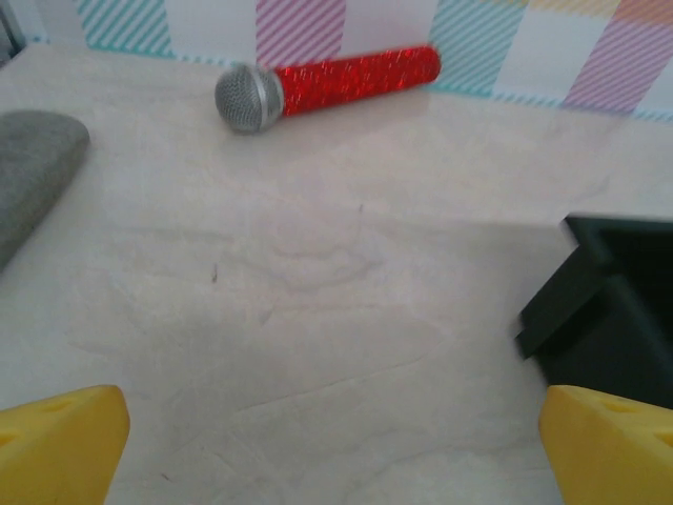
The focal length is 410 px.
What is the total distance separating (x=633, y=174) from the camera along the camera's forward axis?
1.221 feet

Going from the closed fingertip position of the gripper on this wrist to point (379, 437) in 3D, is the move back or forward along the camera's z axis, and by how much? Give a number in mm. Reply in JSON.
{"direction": "forward", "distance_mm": 104}

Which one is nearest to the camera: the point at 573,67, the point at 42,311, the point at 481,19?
the point at 42,311

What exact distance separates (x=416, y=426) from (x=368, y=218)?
0.143m

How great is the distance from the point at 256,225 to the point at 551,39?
14.45 inches

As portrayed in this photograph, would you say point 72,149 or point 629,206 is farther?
point 629,206

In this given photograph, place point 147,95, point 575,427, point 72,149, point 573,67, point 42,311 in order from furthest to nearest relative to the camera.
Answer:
point 573,67 > point 147,95 > point 72,149 > point 42,311 > point 575,427

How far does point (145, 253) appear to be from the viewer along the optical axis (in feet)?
0.818

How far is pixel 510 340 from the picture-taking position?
0.790 ft

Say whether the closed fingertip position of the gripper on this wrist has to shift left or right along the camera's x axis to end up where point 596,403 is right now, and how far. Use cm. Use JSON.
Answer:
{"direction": "right", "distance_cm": 5.0}

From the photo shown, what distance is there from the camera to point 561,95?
46.0 cm

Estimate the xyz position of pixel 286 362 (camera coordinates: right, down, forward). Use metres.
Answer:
(-0.023, 0.057, 0.215)

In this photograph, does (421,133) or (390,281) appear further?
(421,133)

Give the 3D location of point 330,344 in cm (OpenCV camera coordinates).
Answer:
(0.0, 4.9, 22.5)

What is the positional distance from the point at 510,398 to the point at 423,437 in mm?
55

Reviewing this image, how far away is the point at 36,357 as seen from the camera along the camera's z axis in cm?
20.1

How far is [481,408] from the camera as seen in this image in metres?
0.211

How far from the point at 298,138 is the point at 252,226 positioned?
10.8cm

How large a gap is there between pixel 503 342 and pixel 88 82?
39.4cm

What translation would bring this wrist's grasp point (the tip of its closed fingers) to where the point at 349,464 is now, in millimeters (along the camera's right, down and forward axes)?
(8, 61, 94)

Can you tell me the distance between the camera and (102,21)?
1.318ft

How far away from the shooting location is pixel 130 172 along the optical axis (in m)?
0.294

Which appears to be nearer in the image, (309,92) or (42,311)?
(42,311)

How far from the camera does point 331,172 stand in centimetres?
32.1

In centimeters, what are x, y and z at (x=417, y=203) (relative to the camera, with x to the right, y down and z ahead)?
(6.5, -3.8, 30.9)

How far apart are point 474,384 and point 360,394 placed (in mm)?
63

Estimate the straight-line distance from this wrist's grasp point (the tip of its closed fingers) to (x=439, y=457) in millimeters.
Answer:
128
